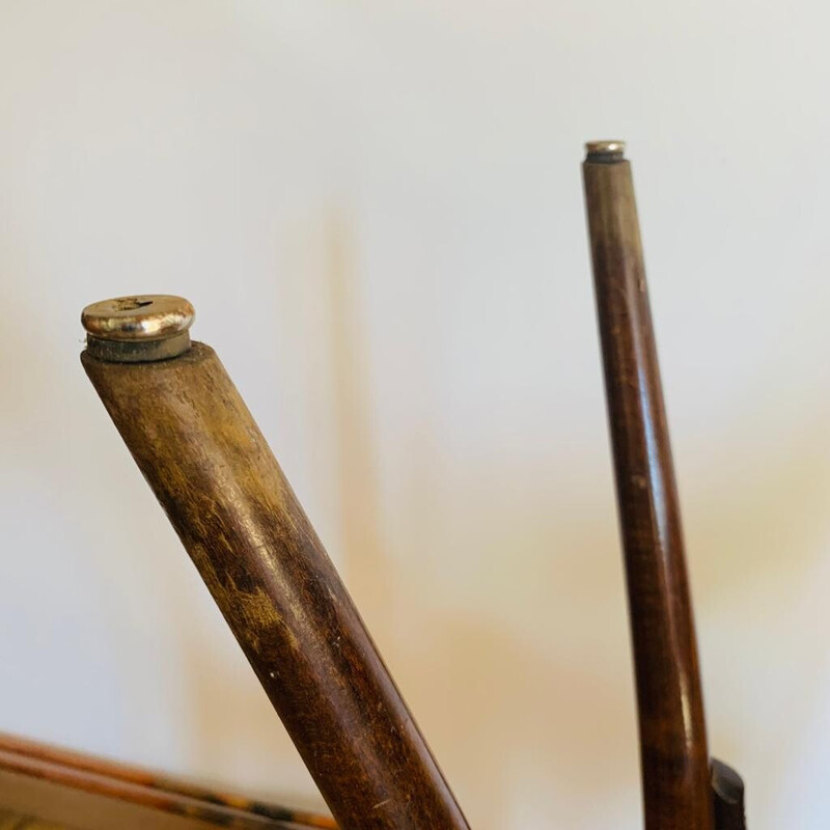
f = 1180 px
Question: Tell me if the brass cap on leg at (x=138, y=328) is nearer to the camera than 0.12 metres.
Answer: no

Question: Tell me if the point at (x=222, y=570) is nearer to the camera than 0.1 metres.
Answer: no

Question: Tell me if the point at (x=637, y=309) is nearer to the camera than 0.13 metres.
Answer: no

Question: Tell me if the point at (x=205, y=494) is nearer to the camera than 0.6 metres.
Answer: yes

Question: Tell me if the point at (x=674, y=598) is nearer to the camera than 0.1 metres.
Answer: no

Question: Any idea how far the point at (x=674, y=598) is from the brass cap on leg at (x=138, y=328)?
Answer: roughly 14.3 centimetres

